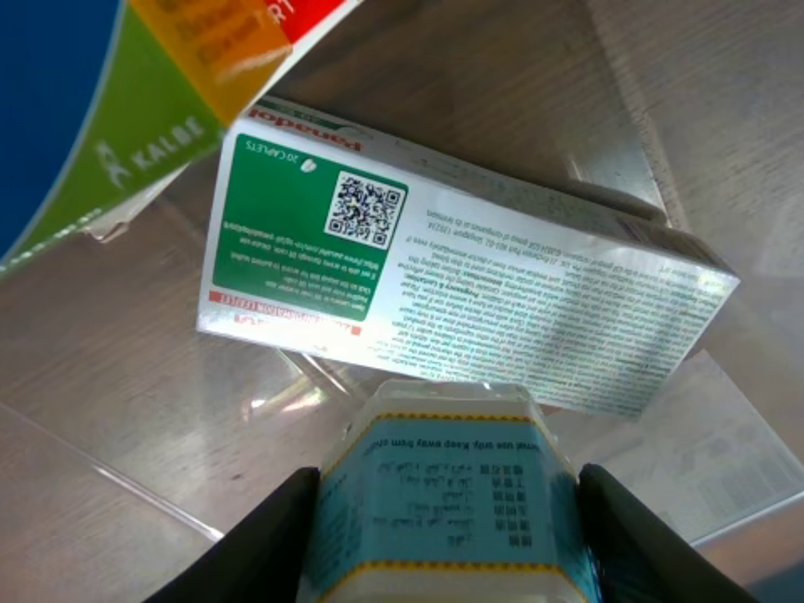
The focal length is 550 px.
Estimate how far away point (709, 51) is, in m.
0.136
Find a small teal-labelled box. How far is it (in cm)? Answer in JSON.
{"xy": [446, 501], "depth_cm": 7.0}
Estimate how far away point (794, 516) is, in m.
0.257
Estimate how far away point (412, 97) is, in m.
0.132
